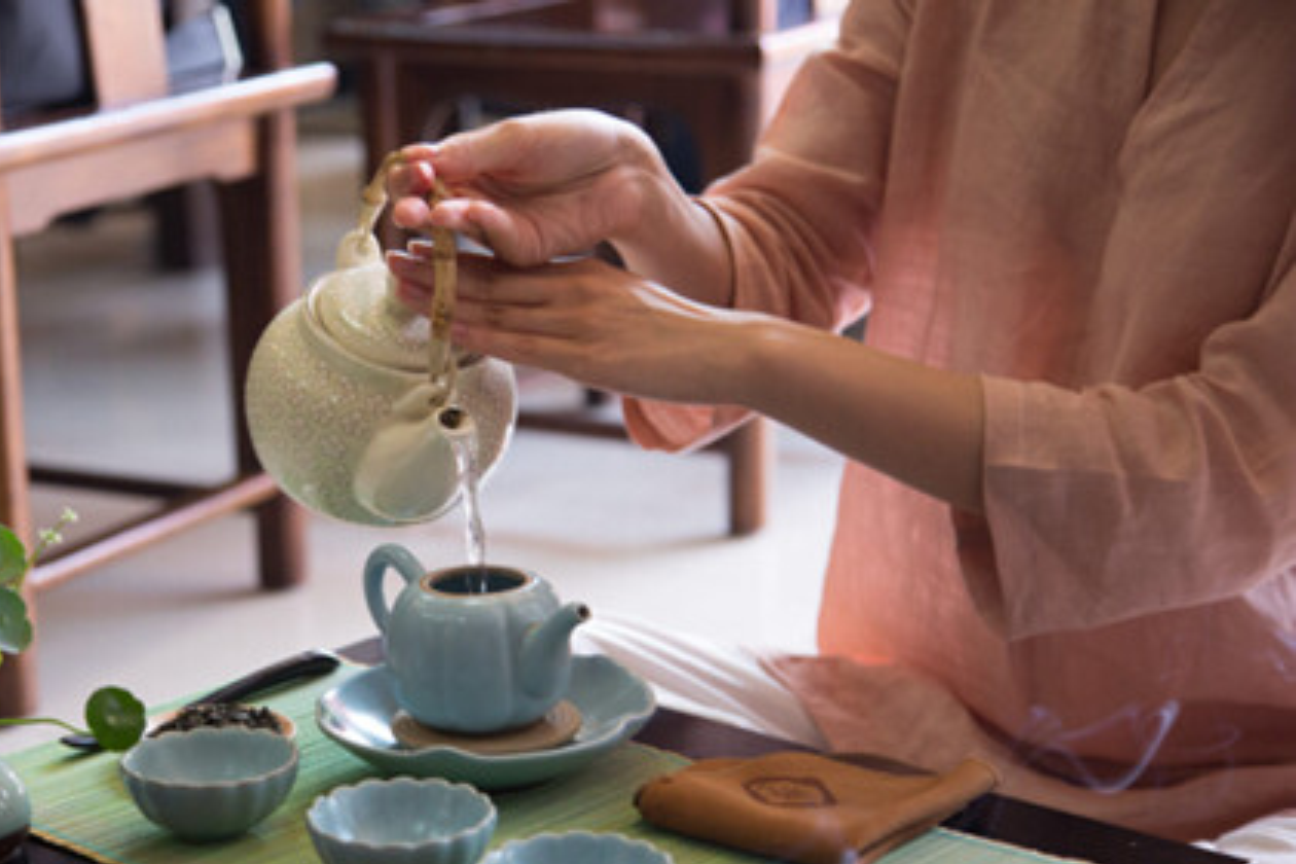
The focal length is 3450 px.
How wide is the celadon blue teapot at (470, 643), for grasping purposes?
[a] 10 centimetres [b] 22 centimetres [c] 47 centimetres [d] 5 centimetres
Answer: a
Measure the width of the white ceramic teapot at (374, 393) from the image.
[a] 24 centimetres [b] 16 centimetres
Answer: b
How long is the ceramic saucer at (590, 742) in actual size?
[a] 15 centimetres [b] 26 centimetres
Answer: a
